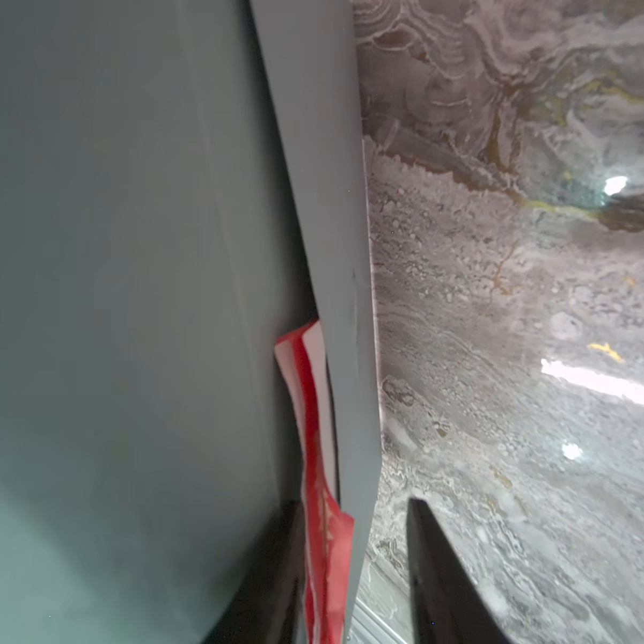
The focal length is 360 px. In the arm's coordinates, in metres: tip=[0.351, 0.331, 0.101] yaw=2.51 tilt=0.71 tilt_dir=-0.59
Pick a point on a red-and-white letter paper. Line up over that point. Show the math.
Red-and-white letter paper: at (315, 446)
Going straight down, the gripper lands at: (490, 364)
Error right in the image ≈ -0.014 m
Error up in the image ≈ 0.016 m (measured parallel to the ground, though from here the point appears below the landing spot)
Image right, in the arm's axes = (cos(yaw), sin(yaw)) = (cos(2.51), sin(2.51)) = (-0.807, 0.590)
Image up, in the arm's axes = (-sin(yaw), cos(yaw)) = (-0.590, -0.807)
Move = error right × image right + error up × image up = -0.014 × (-0.807, 0.590) + 0.016 × (-0.590, -0.807) = (0.002, -0.021) m
Goal = tip + move = (0.351, 0.331) + (0.002, -0.021) = (0.353, 0.310) m
Length of the move = √(0.002² + (-0.021)²) = 0.021 m
Lined up before the move (within 0.02 m)? 0.021 ≥ 0.02, so no
